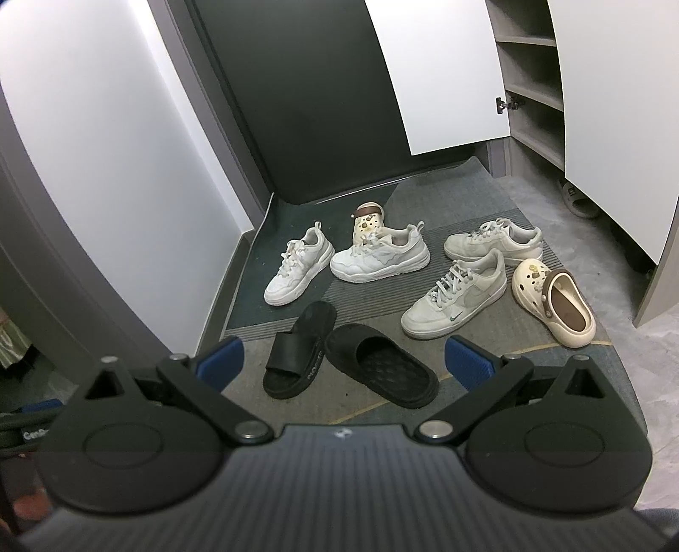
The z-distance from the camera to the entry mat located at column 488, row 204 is 98.5 cm.
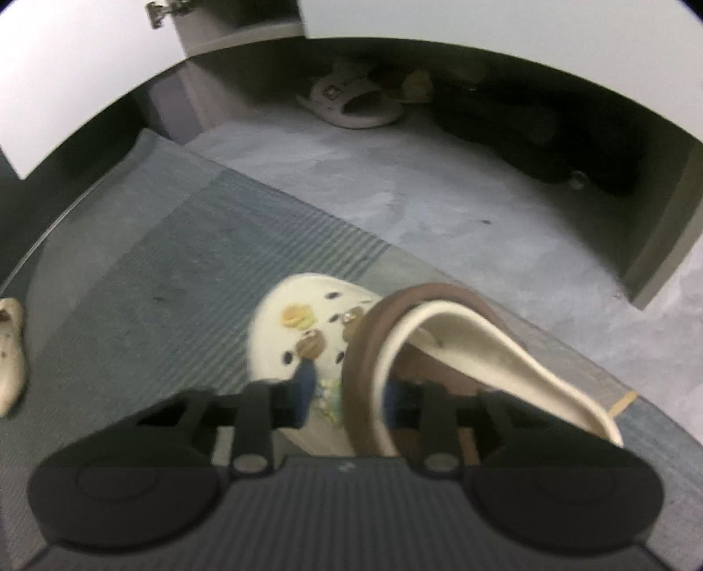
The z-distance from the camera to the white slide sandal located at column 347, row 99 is 48.0 cm.
